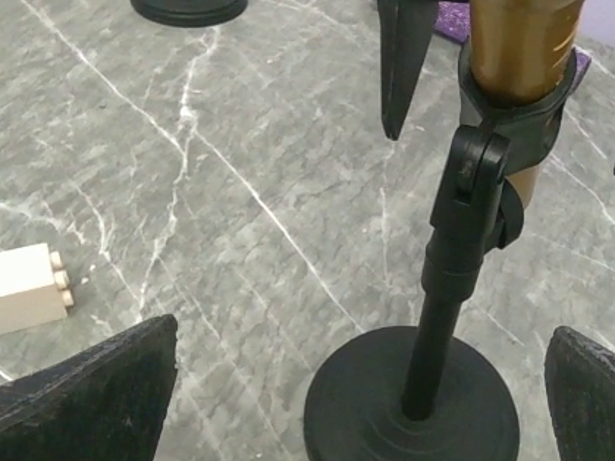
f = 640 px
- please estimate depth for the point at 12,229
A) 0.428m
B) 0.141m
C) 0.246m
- A)
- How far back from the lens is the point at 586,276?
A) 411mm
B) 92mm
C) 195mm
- A)
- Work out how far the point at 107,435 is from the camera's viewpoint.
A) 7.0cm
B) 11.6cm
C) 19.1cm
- B)
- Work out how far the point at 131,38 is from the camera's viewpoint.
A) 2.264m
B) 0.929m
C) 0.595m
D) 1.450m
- C)
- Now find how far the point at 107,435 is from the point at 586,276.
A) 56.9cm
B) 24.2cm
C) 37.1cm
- C)
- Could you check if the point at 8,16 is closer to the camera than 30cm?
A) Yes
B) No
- B)
